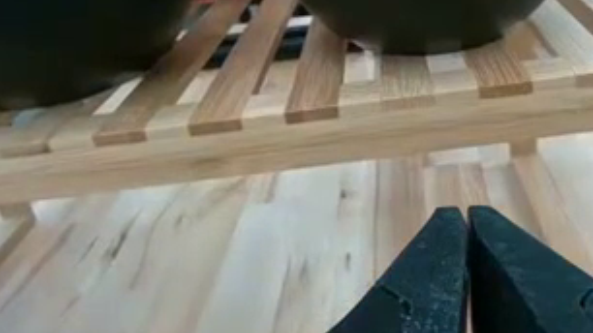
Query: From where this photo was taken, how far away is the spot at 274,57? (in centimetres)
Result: That's 24.2 centimetres.
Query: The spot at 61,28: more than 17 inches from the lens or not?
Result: no
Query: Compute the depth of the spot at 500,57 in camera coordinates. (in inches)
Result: I'd estimate 7.8 inches.
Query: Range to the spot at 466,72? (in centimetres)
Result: Roughly 19.3 centimetres from the viewpoint.
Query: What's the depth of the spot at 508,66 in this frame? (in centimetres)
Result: About 19.1 centimetres.
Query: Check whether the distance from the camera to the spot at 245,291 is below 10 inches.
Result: no
